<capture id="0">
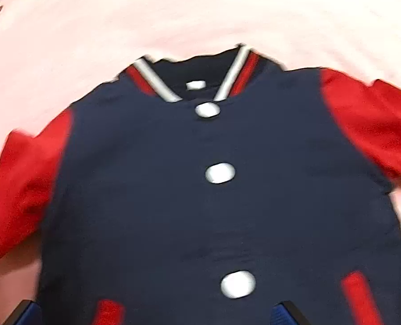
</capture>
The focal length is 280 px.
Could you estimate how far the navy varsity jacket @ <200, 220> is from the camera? 18.4 cm.
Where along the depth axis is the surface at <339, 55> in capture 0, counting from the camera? 29.5 cm.
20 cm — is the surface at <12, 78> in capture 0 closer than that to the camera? No.
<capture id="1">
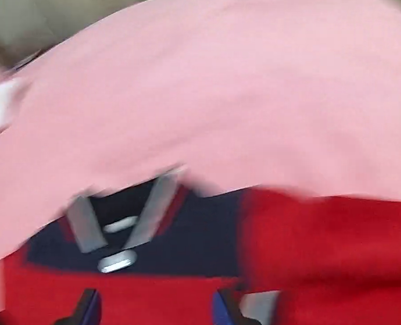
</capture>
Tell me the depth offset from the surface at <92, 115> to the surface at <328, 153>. -23.2 cm.
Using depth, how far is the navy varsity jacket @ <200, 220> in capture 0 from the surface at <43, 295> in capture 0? 13.5 cm.
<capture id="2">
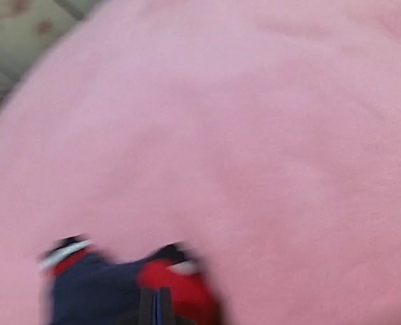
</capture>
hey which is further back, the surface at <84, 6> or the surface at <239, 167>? The surface at <84, 6>.
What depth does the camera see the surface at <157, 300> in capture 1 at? 18.1 cm.
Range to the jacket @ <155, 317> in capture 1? 17.2 cm.
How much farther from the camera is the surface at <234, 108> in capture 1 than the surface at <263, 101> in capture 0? 9.0 cm.
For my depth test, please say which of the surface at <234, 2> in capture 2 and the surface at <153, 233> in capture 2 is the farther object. The surface at <234, 2> in capture 2.
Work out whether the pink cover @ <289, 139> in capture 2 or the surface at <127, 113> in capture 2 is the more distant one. The surface at <127, 113> in capture 2.
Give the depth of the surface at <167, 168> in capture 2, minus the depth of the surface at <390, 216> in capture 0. 6.9 cm.
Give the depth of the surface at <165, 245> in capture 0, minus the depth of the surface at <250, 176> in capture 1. -7.8 cm.
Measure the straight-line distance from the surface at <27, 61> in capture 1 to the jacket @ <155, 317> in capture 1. 207.0 cm.
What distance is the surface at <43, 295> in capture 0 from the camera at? 16.5 cm.
